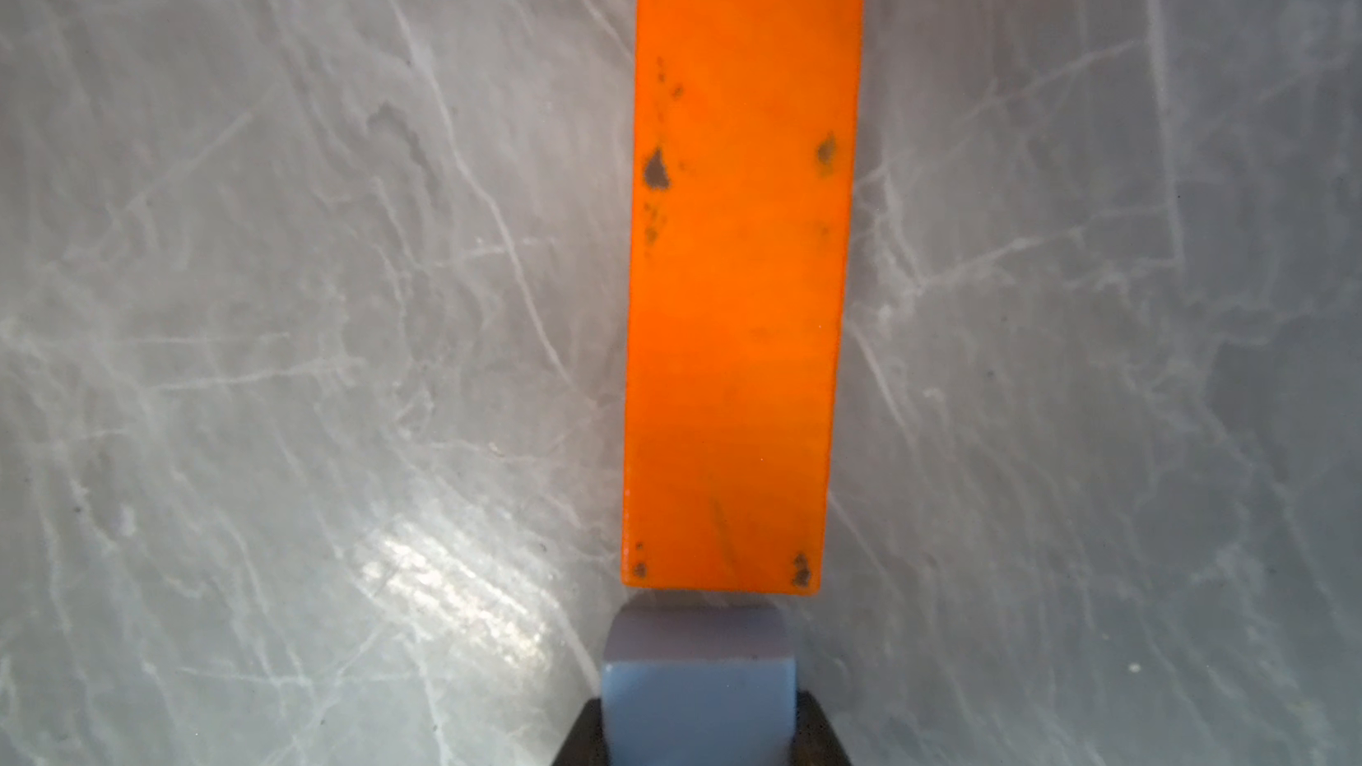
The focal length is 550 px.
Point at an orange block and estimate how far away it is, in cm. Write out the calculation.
Location: (750, 0)
Endpoints: (631, 253), (844, 262)
Apparent size = sqrt((844 - 631)**2 + (262 - 253)**2) = 213 px
Real size ~ 2.8 cm
Distance from the camera = focal length * real size / apparent size = 550 * 2.8 / 213 = 7.2 cm
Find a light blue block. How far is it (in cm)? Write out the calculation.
Location: (701, 668)
Endpoints: (610, 761), (788, 761)
Apparent size = 788 - 610 = 178 px
Real size ~ 2.6 cm
Distance from the camera = focal length * real size / apparent size = 550 * 2.6 / 178 = 8.0 cm
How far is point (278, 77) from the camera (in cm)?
8.3
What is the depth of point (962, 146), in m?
0.085
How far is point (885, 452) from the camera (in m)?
0.092
